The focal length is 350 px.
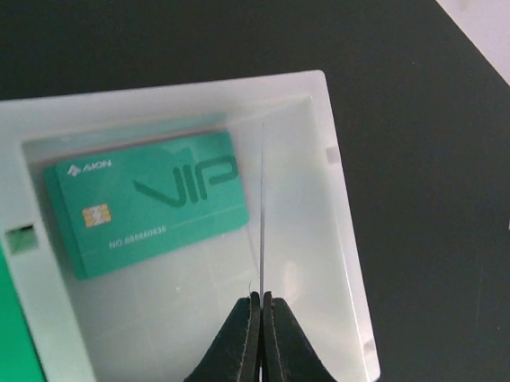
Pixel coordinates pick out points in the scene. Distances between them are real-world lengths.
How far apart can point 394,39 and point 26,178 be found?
287 mm

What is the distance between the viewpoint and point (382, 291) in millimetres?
277

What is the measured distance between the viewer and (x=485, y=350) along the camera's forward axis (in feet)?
1.16

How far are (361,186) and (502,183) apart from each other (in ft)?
0.71

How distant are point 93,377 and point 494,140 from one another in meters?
0.41

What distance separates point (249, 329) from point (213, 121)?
13.8cm

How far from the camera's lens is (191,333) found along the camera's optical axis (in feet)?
0.64

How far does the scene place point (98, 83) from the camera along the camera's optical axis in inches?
6.90

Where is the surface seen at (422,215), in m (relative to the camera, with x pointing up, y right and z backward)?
(-0.021, 0.145, -0.303)

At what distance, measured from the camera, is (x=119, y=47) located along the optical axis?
18.0 centimetres

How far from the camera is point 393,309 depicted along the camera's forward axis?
28.3cm

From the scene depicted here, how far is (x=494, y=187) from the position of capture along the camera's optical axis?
1.198 feet

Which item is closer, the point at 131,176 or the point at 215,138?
the point at 131,176

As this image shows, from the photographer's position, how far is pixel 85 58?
0.565 ft

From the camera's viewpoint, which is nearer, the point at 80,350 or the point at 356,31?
the point at 80,350

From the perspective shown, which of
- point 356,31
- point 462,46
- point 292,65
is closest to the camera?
point 292,65

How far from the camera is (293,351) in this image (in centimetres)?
6.2

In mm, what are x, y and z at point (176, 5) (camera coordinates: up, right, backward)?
(103, -44, -196)

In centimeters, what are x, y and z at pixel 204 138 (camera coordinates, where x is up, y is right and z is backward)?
(2.8, -2.6, -18.7)

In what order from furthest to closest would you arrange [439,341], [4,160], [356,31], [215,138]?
[439,341], [356,31], [215,138], [4,160]

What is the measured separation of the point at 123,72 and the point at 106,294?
0.11 metres

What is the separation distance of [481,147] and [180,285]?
329 mm

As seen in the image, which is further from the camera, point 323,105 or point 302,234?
point 302,234
